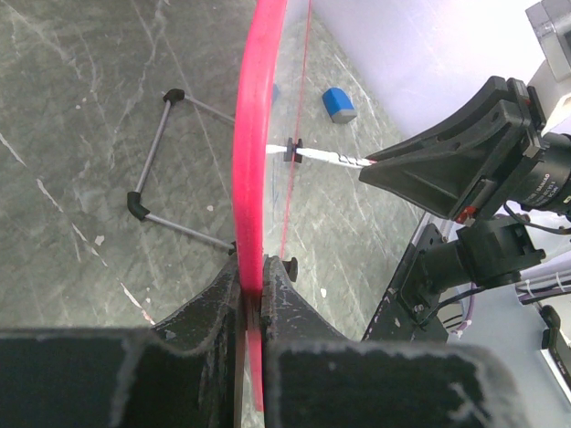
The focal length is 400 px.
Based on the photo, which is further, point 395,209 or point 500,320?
point 500,320

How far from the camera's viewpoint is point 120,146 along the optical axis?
34.2 cm

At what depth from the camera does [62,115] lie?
0.32 meters

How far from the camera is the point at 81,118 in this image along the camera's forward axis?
0.33m

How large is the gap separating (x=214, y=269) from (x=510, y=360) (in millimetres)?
592

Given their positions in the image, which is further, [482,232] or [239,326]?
[482,232]

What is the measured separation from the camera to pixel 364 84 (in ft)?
2.38

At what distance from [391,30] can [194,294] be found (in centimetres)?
62.8

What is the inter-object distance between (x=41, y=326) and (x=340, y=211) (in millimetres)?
366

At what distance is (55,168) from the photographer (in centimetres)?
29.8

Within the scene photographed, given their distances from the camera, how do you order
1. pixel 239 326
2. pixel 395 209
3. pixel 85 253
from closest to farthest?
1. pixel 239 326
2. pixel 85 253
3. pixel 395 209

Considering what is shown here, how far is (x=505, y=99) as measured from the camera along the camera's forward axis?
0.28 m

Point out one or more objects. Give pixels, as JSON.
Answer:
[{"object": "wire stand", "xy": [153, 148]}]

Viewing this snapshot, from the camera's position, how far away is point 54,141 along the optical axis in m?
0.31

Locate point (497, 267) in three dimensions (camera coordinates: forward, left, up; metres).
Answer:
(0.484, -0.258, -0.066)

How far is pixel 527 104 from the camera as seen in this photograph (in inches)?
10.81

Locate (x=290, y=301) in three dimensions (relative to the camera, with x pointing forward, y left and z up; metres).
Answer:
(0.096, -0.001, -0.021)

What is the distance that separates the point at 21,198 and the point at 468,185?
32.7 cm
